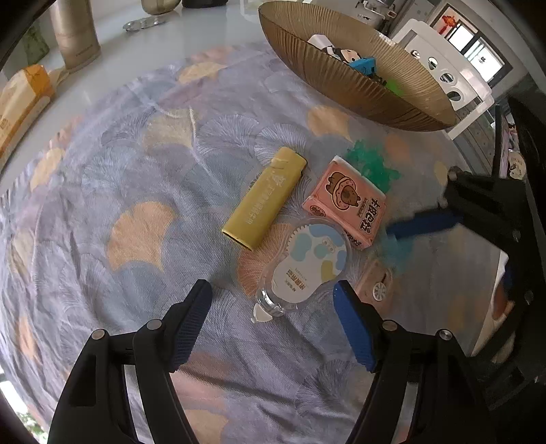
the spot at (x=299, y=89) camera depth: 18.7 centimeters
the bear at pixel (x=346, y=205) camera depth: 13.5 centimeters
depth of the gold ribbed bowl at pixel (x=341, y=74): 11.7 centimeters
viewer distance to the yellow lighter at pixel (x=264, y=201): 13.2 centimeters
distance from the yellow lighter at pixel (x=264, y=201) to the gold ribbed bowl at pixel (x=341, y=74): 11.1 centimeters
